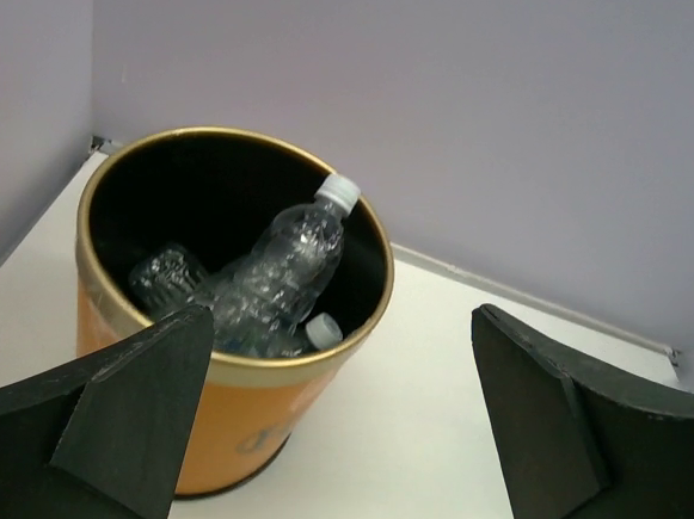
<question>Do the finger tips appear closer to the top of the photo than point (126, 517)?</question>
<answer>Yes.</answer>
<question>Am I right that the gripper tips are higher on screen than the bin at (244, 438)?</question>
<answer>Yes.</answer>
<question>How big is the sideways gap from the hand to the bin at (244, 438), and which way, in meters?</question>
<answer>0.081 meters to the left.</answer>
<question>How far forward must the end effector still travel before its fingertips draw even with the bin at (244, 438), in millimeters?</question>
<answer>34 millimeters.</answer>
